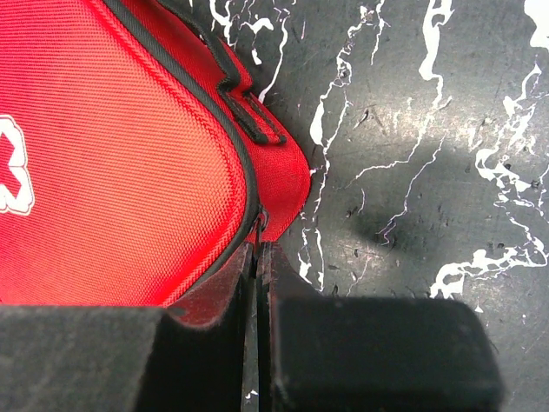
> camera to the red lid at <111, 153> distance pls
Approximately 155mm.
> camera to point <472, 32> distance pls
Approximately 181mm.
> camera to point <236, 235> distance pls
Approximately 143mm.
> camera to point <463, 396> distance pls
Approximately 28mm.
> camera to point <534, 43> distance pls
Approximately 171mm.
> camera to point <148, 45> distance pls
Approximately 145mm.
